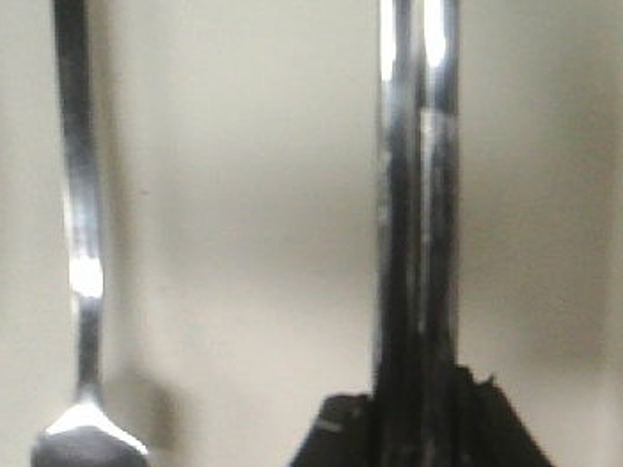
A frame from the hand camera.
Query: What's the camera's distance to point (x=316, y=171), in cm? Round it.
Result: Roughly 18 cm
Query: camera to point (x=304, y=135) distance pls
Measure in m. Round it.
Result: Roughly 0.18 m
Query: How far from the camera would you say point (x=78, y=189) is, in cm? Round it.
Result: Roughly 18 cm
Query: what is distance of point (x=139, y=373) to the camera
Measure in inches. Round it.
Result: Roughly 8 in
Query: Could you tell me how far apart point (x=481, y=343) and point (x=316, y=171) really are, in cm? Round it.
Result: Roughly 5 cm
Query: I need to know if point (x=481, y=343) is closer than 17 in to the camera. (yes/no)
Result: Yes
